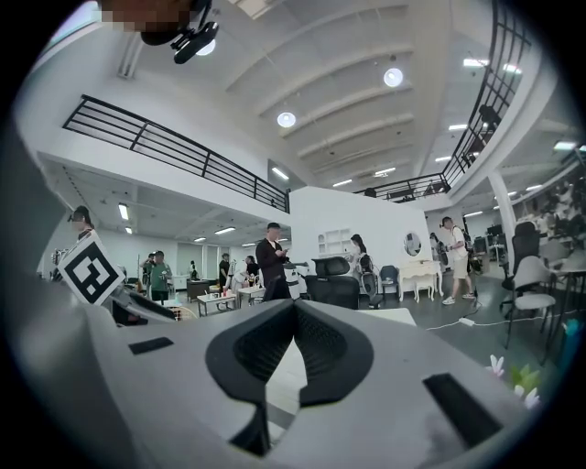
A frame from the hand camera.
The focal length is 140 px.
The estimated depth of point column 186, row 213 from the camera is 10.7 feet.
The range from the camera to point column 354, row 279 is 3.0 feet.
When point column 361, row 155 and point column 409, row 215 are compared by camera distance, the farther is point column 361, row 155.
Of point column 299, row 264 and point column 184, row 245, the one farther from the camera is point column 184, row 245.
Point column 181, row 251 appears at a camera distance of 18.1 feet.
Between point column 361, row 155 and point column 409, row 215, the distance is 14.6 feet.
The straight-line distance between point column 354, row 279 and point column 186, row 213 is 13.9 feet.
